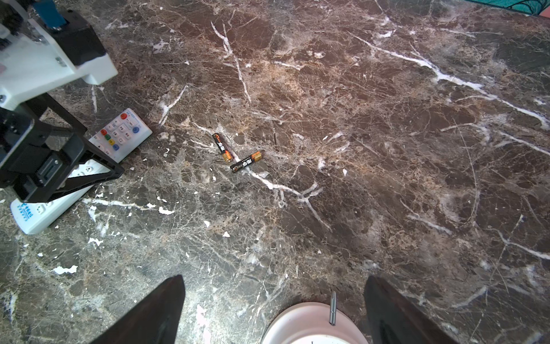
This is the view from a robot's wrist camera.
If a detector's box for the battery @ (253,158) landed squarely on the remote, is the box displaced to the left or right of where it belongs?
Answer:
Left
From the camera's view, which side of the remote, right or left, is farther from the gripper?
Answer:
Left
